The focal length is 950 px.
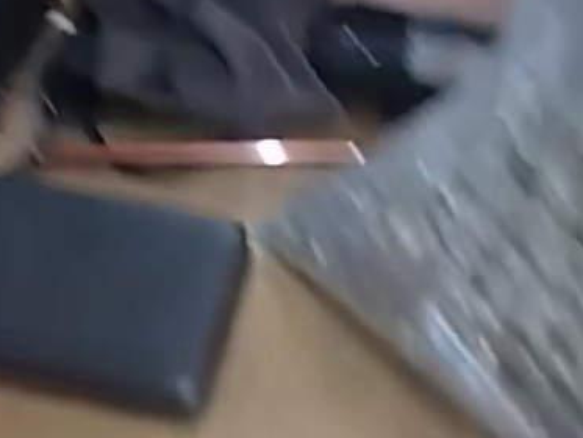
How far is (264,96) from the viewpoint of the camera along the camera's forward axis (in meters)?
0.374

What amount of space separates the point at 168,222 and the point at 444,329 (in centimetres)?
10.5

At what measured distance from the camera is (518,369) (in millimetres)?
277

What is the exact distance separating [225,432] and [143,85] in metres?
0.140

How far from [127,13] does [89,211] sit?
0.104 m

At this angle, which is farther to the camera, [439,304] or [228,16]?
[228,16]

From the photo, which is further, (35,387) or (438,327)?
(35,387)

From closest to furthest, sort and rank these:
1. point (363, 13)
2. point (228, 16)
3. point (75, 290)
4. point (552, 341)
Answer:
point (552, 341)
point (75, 290)
point (228, 16)
point (363, 13)

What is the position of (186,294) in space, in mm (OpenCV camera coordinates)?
(-35, 25, 315)

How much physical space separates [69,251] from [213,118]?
86 mm

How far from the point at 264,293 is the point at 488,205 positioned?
10.0 centimetres

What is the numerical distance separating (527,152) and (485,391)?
72mm

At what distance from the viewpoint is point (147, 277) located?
1.039 ft

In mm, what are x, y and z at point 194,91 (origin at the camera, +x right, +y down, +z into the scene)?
(-38, -50, 372)

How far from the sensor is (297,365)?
0.337 metres

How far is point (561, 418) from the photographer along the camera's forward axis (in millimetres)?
270

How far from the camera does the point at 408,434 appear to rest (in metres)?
0.321

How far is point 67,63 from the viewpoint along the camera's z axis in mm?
394

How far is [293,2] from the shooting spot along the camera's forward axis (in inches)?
15.06

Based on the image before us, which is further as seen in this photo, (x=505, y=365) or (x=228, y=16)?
(x=228, y=16)

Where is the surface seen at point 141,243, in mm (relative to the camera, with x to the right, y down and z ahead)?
(-51, 8, 323)

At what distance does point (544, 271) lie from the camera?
27.3cm

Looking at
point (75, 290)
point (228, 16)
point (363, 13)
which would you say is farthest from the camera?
point (363, 13)
